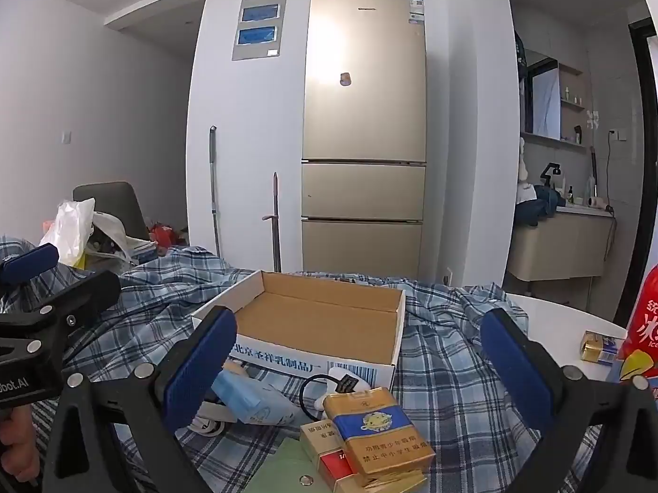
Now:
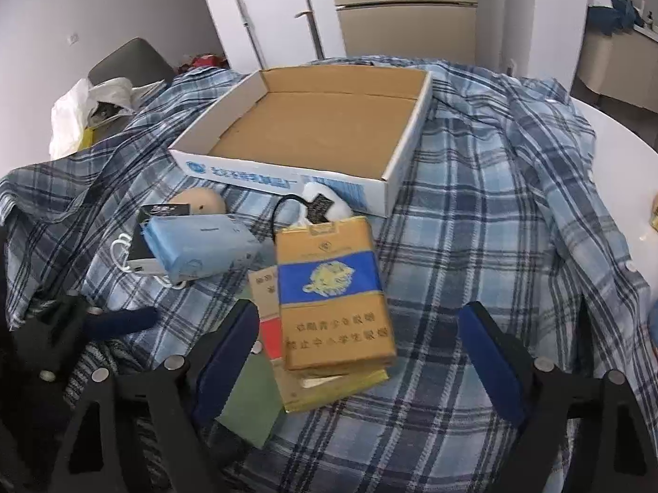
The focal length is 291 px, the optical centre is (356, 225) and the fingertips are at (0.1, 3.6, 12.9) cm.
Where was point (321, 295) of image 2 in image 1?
[374, 431]
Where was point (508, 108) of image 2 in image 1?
[463, 312]
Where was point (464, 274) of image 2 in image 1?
[453, 419]
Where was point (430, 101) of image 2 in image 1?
[404, 313]
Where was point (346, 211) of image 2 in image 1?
[368, 386]
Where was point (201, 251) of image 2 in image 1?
[270, 402]
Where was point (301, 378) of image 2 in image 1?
[367, 486]
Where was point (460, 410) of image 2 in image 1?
out of view
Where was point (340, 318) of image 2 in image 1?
[393, 441]
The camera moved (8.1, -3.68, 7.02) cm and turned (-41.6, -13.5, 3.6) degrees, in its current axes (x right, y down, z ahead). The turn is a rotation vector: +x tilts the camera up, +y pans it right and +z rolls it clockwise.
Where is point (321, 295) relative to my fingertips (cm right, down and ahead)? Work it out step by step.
In image 1: (374, 431)
Lens distortion: noticeable, but triangulation still works here
Without the rotation = (374, 431) rotated by (41.6, 13.5, -3.6) degrees = (443, 192)
Shift in x = 443 - 321 = 122 px
Pixels from centre = 443 - 356 = 87 px
Depth = (focal length · move right - pixels from centre · move ahead) / shift = (291 · 8.1 - 87 · 7.02) / 122 = (2357.1 - 610.74) / 122 = 1746.36 / 122 = 14.3 cm
Right of the camera ≈ -1.7 cm
Down from the camera ≈ 3.6 cm
Offset = (right, down, depth) - fingertips = (-1.7, 3.6, 14.3) - (0.1, 3.6, 12.9) = (-1.8, 0.0, 1.4) cm
Would the fingertips close on that exact spot? maybe
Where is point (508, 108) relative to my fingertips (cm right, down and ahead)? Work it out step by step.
In image 1: (463, 312)
Lens distortion: too large to triangulate
Depth by eye ≈ 24.0 cm
Right of the camera ≈ 14.9 cm
Down from the camera ≈ -11.5 cm
Offset = (right, down, depth) - fingertips = (14.9, -11.5, 24.0) - (0.1, 3.6, 12.9) = (14.8, -15.1, 11.1) cm
Would the fingertips close on that exact spot? no
